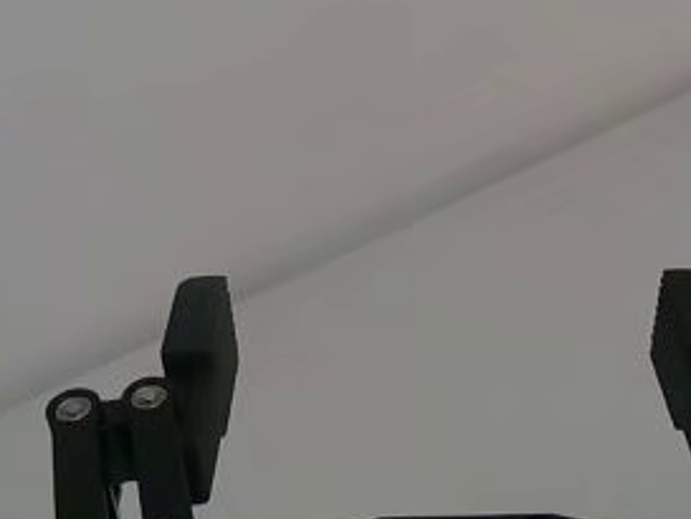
Which one's nearer, pixel (365,21) or pixel (494,434)?
pixel (494,434)
From the camera's point of view, is pixel (558,8) or pixel (408,310) farther away?
pixel (558,8)
the depth at pixel (515,148) (centimeters)? Number only.
48.5
